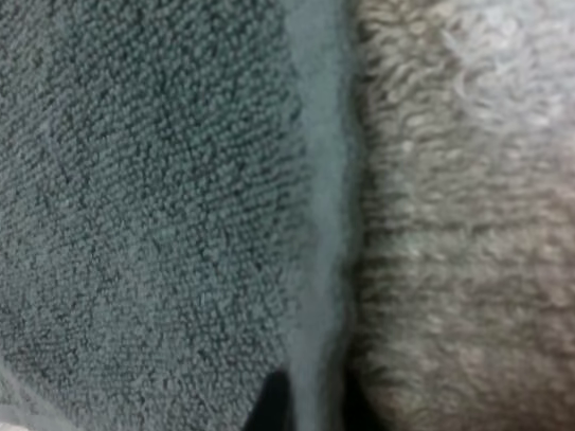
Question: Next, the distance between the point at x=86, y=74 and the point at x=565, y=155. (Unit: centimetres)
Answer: 8.8 cm

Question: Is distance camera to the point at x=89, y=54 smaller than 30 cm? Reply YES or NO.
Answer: YES

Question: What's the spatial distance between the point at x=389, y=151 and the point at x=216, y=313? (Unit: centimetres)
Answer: 5.1 cm

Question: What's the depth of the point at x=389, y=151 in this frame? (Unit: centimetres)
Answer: 9.1 cm

